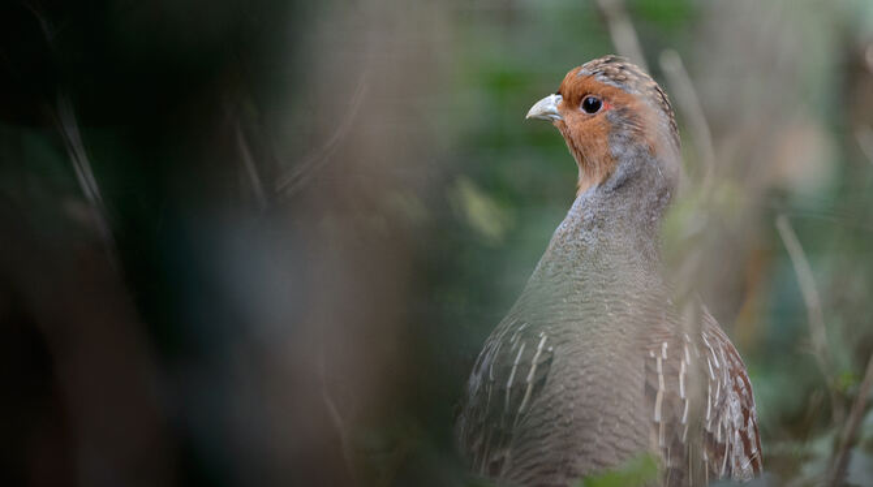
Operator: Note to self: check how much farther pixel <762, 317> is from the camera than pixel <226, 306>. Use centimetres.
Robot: It's 24.8 centimeters deeper.
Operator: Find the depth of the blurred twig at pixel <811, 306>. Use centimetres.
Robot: I'd say 45.5 centimeters.
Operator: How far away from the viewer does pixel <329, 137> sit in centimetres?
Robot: It's roughly 44.5 centimeters from the lens.
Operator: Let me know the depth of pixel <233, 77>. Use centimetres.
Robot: It's about 40.9 centimeters away.
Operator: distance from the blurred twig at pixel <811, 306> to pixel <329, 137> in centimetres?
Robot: That's roughly 18.0 centimeters.
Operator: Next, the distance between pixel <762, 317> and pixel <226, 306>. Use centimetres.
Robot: 34.0 centimeters
